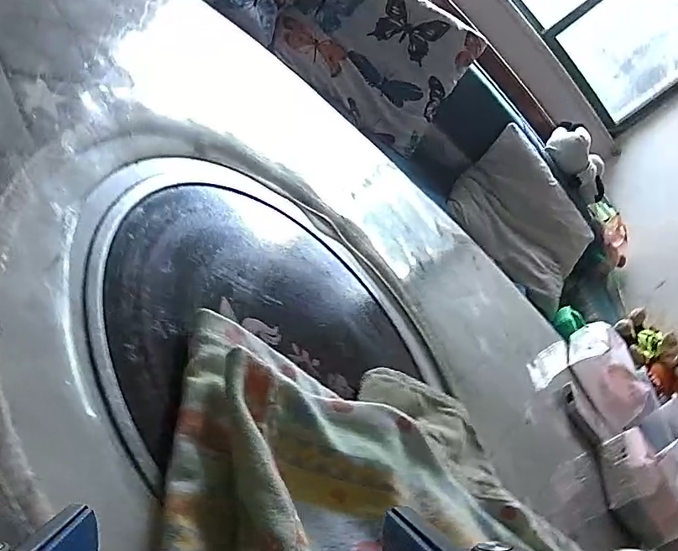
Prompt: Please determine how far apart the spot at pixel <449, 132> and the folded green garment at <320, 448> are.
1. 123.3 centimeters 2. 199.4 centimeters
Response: 2.

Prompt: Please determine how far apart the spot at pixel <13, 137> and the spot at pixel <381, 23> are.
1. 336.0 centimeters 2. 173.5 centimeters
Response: 2.

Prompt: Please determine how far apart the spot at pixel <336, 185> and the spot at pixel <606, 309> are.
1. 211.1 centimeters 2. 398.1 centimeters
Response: 1.

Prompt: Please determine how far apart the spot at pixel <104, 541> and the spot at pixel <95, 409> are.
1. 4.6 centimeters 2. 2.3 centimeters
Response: 1.

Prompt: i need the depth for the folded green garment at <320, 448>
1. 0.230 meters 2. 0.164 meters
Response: 1.

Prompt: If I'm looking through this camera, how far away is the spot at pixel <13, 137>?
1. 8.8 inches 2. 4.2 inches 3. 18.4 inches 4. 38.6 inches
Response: 1.

